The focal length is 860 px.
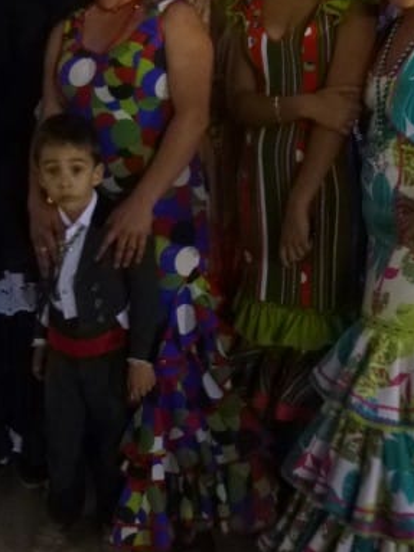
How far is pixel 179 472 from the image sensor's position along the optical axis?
2.54 m

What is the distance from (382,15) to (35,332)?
1.41 meters

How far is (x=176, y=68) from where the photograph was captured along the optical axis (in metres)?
2.21

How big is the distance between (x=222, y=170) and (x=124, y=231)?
1.69 ft

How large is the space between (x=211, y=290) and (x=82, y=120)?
616mm

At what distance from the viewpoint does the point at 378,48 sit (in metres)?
2.22

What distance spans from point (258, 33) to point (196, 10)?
0.31 meters

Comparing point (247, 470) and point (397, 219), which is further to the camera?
point (247, 470)

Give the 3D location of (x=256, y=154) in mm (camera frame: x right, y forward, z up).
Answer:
(137, 2377, 339)

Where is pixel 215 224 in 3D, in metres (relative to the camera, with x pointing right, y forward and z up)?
(0.03, 2.56, 0.16)

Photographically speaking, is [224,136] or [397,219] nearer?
[397,219]

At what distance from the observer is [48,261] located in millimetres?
2395

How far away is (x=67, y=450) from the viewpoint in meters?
2.60

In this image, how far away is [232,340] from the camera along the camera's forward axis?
8.42ft

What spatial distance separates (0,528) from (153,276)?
1.03 metres

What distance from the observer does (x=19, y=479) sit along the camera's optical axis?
306cm

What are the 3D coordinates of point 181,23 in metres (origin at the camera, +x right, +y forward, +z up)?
(-0.07, 2.22, 0.67)

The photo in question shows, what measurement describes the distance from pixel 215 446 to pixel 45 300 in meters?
0.64

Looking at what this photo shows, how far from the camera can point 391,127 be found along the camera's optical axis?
82.3 inches

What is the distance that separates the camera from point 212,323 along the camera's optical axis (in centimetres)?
246
